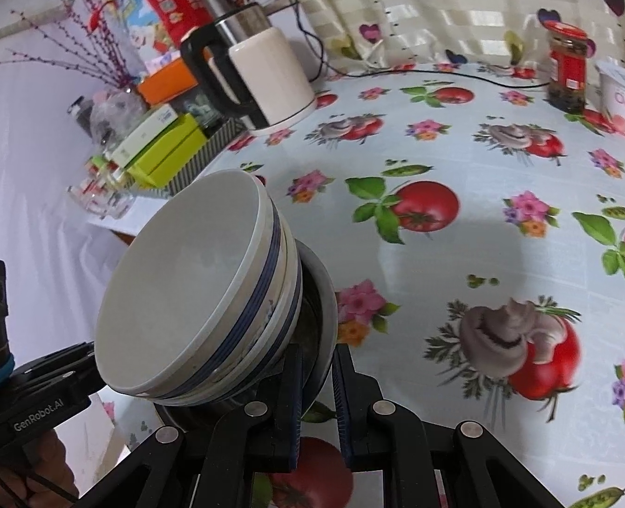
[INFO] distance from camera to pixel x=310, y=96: 463 mm
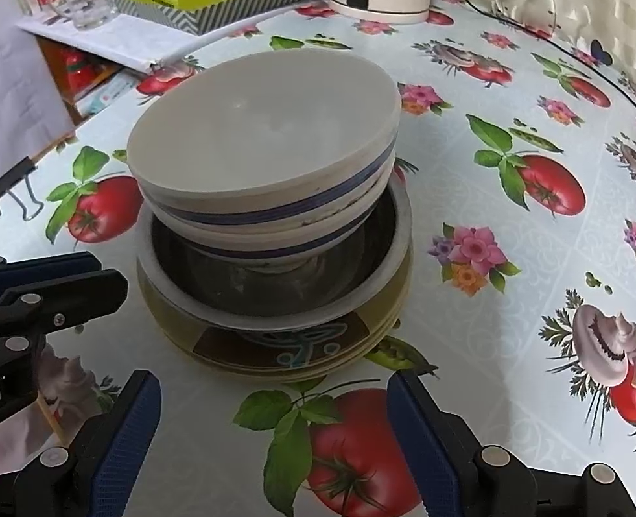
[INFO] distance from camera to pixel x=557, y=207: 270 mm
